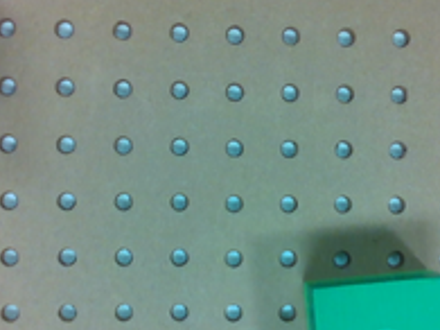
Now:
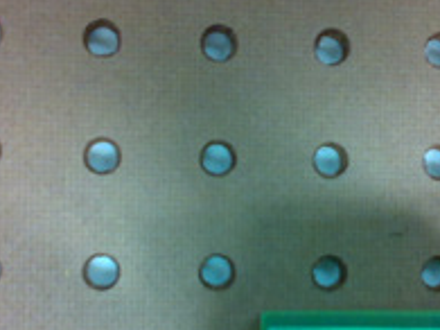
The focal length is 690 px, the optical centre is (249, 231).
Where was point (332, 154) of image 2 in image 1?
[344, 200]
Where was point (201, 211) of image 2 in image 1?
[280, 229]
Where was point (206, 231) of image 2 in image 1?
[283, 239]
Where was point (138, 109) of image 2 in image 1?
[251, 181]
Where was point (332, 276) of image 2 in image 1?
[343, 261]
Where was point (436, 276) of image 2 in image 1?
[395, 260]
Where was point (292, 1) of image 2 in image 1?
[324, 128]
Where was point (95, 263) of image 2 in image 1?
[230, 254]
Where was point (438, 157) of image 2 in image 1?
[396, 201]
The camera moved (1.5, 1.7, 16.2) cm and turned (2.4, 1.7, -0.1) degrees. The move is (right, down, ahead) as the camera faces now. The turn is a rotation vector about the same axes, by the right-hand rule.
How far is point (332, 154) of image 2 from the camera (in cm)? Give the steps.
In image 1: (344, 200)
Lens distortion: small
Corrected for the turn = (344, 200) rotated by (-2.4, -1.7, 0.1) degrees = (323, 229)
Parallax in y = 229 - 154 = 75 px
Pixels from centre = 229 - 231 = -2 px
Depth = (focal length * move down - pixels from centre * move ahead) / parallax = (690 * 1.7 - (-2) * 16.2) / 75 = (1173 - (-32.4)) / 75 = 1205.4 / 75 = 16.1 cm
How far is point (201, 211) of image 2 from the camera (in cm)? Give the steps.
In image 1: (280, 229)
Lens distortion: small
Corrected for the turn = (280, 229) rotated by (-2.4, -1.7, 0.1) degrees = (259, 258)
Parallax in x = 259 - 201 = 58 px
Pixels from centre = 259 - 249 = 10 px
Depth = (focal length * move right - pixels from centre * move ahead) / parallax = (690 * 1.5 - 10 * 16.2) / 58 = (1035 - 162) / 58 = 873 / 58 = 15.1 cm
